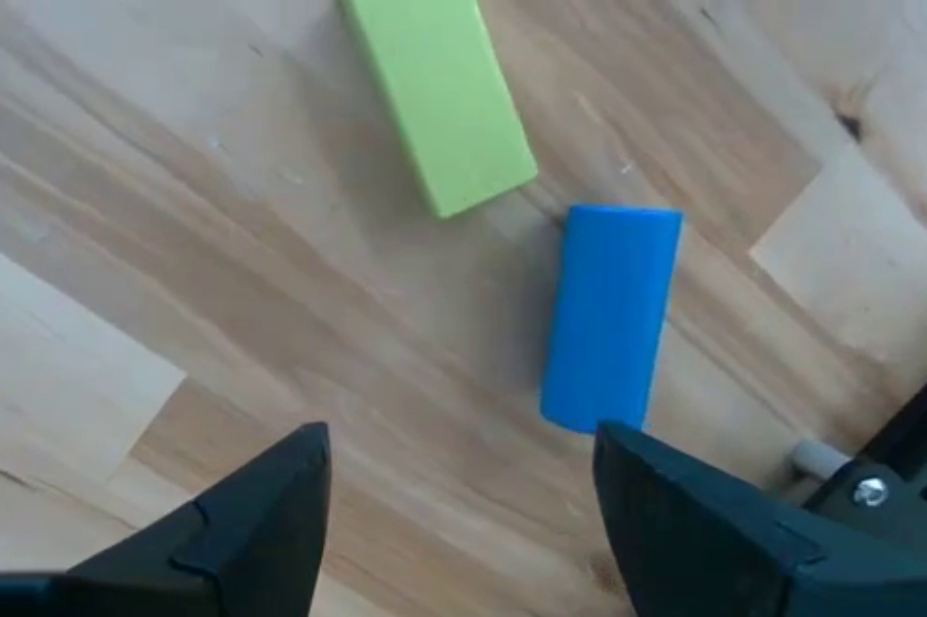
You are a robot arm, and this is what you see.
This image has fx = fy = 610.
If the blue block at column 619, row 239 stays put and the yellow-green block at column 426, row 44 is nudged sideways toward it, is the yellow-green block at column 426, row 44 nudged right or left?
right
If I poke the left side of the yellow-green block at column 426, row 44, as seen in the image, does it move closer to the blue block at column 619, row 239?
yes
Using the usual image convention with the origin at the top-left corner, which has a greater row index: the blue block at column 619, row 239 or the yellow-green block at column 426, row 44?
the blue block
